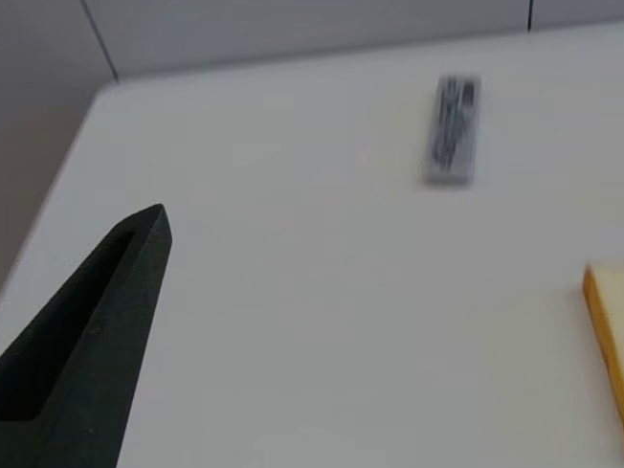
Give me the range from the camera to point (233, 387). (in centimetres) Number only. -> 35.0
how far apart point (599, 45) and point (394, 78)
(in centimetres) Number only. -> 18.5
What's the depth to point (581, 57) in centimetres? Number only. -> 52.2
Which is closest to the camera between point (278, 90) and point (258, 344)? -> point (258, 344)
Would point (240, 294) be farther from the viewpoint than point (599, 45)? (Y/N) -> N.
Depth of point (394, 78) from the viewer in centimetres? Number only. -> 54.7
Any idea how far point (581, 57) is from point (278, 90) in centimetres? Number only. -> 26.8
